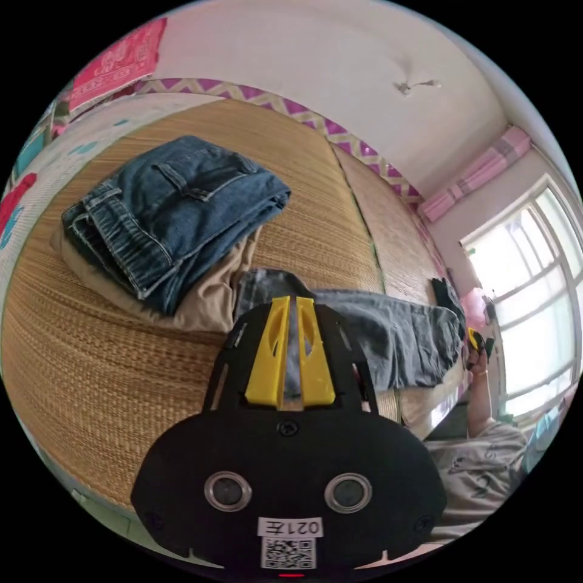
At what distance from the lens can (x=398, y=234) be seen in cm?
116.4

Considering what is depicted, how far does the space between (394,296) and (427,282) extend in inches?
28.14

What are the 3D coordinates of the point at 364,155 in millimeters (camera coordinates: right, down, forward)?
(1028, -2044, 1846)

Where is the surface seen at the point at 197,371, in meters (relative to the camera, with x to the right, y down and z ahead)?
(-0.183, 0.144, 0.275)

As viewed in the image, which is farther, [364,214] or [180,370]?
[364,214]

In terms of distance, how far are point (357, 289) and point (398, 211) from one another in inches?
64.47

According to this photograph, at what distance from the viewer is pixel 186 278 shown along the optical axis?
263mm

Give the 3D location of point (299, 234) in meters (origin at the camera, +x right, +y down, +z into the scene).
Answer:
(0.021, -0.203, 0.543)

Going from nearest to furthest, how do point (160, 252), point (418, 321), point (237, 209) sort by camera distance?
point (160, 252) → point (237, 209) → point (418, 321)

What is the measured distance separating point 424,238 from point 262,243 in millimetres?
2303

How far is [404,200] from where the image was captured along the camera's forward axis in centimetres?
225.4

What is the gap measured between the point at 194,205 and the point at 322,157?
4.155 feet

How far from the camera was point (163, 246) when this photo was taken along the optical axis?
0.225m

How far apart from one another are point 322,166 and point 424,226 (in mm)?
2415

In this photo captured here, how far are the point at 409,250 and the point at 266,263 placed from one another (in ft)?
4.135

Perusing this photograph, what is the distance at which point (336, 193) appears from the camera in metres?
0.841

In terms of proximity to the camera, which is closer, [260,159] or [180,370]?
[180,370]

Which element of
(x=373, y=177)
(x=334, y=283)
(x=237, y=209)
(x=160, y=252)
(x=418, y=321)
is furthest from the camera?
(x=373, y=177)

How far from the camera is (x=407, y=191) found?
7.386ft

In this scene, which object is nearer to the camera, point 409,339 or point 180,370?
point 180,370

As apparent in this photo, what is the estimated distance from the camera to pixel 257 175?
40.9cm

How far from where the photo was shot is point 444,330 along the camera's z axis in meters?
0.797

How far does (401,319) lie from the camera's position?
2.136 ft
